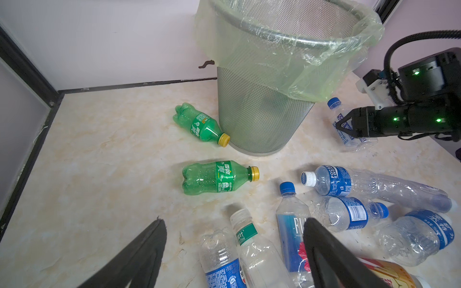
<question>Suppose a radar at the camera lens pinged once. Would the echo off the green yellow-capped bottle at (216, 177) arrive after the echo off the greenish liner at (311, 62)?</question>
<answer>Yes</answer>
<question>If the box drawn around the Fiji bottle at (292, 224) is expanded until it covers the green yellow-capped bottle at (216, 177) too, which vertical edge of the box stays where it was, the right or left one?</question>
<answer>Right</answer>
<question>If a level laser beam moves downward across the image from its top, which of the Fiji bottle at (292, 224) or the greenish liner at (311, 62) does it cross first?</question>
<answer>The greenish liner</answer>
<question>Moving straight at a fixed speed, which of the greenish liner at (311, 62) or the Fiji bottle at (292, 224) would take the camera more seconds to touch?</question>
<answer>The Fiji bottle</answer>
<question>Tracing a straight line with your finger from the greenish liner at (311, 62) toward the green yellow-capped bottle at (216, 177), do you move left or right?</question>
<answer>Left</answer>
